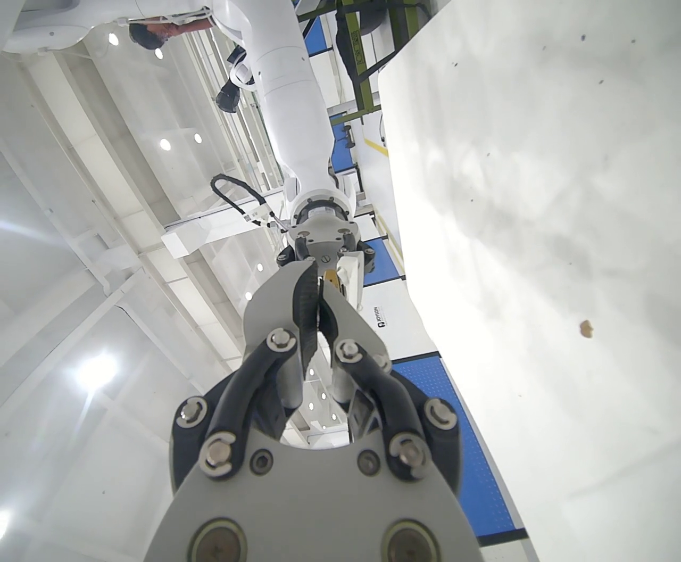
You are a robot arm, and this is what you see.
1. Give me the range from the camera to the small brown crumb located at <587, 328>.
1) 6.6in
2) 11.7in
1)
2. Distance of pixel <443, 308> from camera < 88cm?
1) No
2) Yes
2)
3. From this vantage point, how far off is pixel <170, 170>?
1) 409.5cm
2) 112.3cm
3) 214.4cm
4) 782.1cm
1)
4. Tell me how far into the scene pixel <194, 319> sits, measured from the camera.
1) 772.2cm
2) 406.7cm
2)
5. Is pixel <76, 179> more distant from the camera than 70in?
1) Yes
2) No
1)
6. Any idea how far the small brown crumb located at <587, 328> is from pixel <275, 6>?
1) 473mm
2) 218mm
1)
